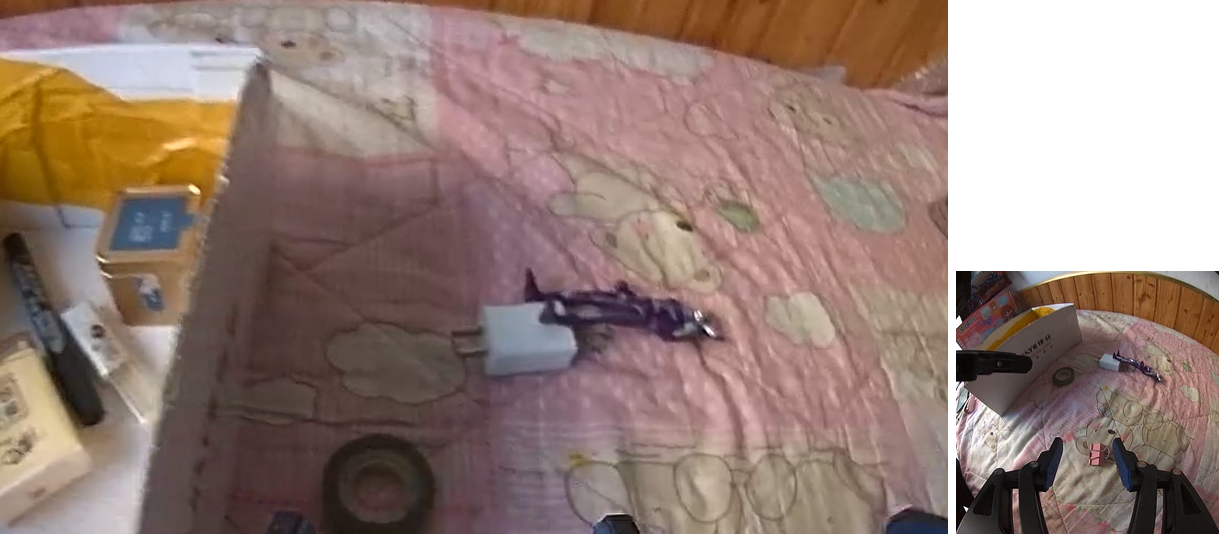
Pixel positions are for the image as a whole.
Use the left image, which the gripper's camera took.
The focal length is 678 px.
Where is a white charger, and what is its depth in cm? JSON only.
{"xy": [525, 337], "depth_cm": 31.9}
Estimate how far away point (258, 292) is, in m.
0.307
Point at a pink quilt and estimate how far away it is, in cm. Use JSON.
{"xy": [786, 395], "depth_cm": 34.8}
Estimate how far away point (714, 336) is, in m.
0.352
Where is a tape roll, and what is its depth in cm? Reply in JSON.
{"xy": [377, 489], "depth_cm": 28.2}
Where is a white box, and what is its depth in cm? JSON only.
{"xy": [197, 329], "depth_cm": 18.8}
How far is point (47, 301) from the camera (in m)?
0.297
